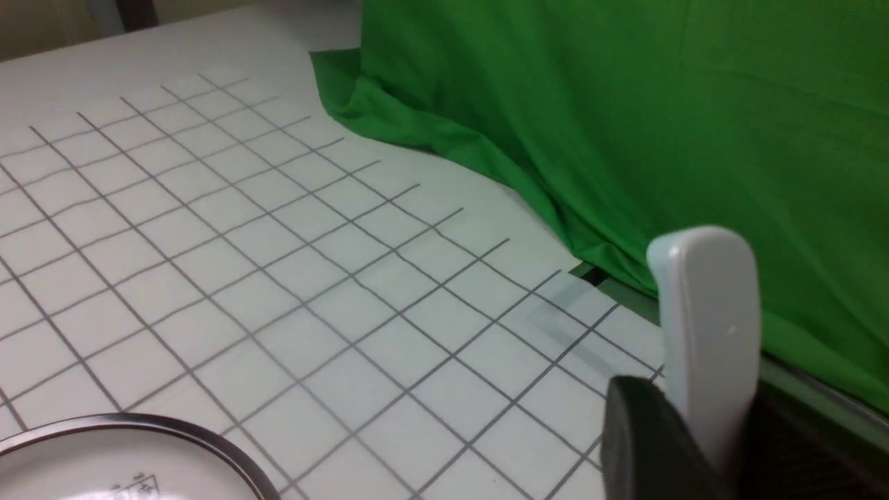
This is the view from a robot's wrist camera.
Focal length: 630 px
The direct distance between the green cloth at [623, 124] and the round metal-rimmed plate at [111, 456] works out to 36.5 centimeters.
